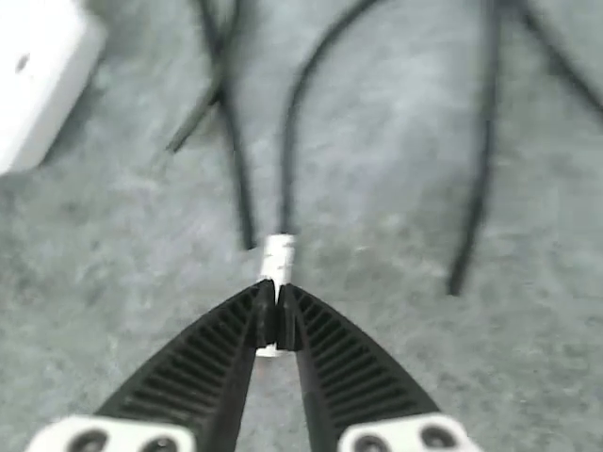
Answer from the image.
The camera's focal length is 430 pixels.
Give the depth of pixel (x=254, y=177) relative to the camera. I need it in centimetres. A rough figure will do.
Approximately 15 cm

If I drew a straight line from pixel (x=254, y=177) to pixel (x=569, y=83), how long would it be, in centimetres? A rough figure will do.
Approximately 11 cm

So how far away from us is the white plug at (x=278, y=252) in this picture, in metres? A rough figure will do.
Approximately 0.16 m

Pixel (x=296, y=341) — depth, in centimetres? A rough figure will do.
Approximately 11 cm

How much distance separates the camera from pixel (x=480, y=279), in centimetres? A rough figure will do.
Approximately 16 cm

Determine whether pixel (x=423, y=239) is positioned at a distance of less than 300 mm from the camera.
Yep

